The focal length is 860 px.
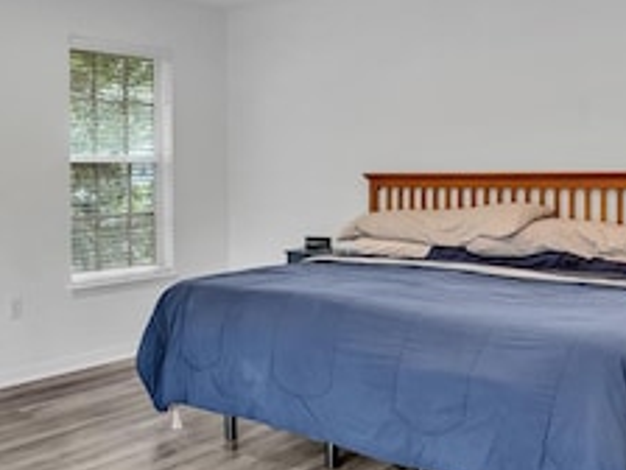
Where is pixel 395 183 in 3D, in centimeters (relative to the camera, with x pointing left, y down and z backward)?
(-48, -33, -543)

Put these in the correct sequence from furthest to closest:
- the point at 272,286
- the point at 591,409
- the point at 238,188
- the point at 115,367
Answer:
1. the point at 238,188
2. the point at 115,367
3. the point at 272,286
4. the point at 591,409

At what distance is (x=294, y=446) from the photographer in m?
3.82

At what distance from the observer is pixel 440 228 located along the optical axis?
4.74m

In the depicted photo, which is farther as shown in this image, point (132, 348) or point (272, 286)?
point (132, 348)

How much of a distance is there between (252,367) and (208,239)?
2755mm

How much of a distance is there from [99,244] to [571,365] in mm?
3444

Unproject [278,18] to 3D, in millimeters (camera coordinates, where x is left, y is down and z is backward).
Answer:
(256, -1508, -5911)

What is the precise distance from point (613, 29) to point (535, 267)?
4.44ft

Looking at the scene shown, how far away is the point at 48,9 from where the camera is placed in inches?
189

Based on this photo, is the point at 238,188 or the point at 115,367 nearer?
the point at 115,367

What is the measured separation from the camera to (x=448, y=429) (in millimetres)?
2915

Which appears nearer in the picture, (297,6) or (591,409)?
(591,409)

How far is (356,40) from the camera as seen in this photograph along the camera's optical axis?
5.59 metres

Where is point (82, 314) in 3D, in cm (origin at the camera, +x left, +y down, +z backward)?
(143, 49, -516)

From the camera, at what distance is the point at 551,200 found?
490 centimetres

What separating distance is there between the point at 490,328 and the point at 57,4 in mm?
3264

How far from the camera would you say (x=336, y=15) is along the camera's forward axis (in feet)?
18.6

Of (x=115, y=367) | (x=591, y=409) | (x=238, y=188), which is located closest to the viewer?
(x=591, y=409)

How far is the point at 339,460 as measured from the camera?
11.9ft

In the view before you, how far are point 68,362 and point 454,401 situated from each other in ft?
9.49

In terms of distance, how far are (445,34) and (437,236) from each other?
1.31 m

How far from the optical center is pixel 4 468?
133 inches
